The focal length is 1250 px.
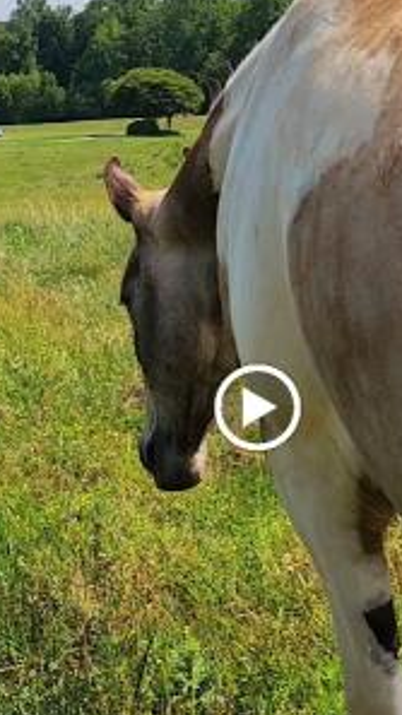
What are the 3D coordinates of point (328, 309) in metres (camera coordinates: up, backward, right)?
(0.08, -2.15, 0.22)

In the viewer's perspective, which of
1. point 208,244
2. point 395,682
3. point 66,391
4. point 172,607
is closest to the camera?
point 395,682

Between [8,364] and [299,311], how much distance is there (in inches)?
247

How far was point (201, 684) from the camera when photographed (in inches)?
154

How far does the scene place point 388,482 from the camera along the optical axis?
85.7 inches

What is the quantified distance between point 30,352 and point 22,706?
497cm

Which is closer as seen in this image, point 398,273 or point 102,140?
point 398,273

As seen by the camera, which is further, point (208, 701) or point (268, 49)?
point (208, 701)

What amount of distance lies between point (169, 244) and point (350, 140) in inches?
60.5

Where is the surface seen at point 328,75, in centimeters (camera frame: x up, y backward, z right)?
(53, -237, 24)

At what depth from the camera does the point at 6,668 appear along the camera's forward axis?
13.7 feet

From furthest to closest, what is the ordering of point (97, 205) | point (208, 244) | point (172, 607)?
point (97, 205), point (172, 607), point (208, 244)

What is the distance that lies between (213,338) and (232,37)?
7831cm

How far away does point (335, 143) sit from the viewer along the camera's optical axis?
7.25 ft

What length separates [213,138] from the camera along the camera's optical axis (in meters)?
3.26

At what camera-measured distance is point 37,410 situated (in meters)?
7.21

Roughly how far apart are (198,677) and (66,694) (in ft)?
1.39

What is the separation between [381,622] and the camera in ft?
8.70

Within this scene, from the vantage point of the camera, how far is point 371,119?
2116 millimetres

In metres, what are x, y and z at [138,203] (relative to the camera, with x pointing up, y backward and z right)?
(0.49, -4.00, -0.20)

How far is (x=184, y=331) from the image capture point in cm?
371

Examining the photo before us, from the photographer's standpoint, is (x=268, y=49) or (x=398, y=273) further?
(x=268, y=49)

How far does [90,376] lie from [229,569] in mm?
3405
